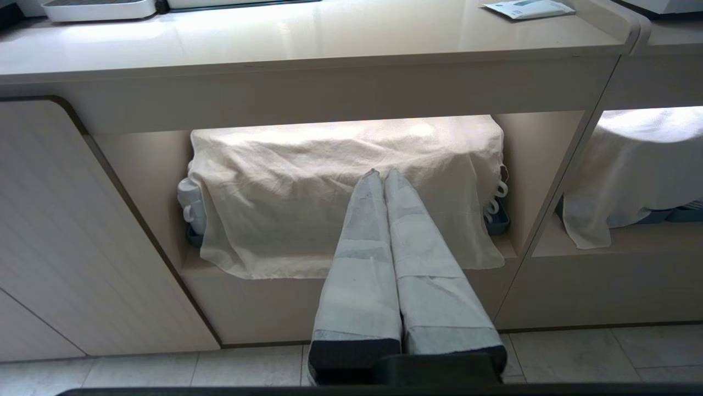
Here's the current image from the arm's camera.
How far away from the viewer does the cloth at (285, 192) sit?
Approx. 823 mm.
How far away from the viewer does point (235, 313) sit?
Approx. 962 mm.
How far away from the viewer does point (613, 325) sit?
Approx. 1114 mm.
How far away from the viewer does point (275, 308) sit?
Approx. 951 mm.
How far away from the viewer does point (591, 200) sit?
Approx. 854 mm.
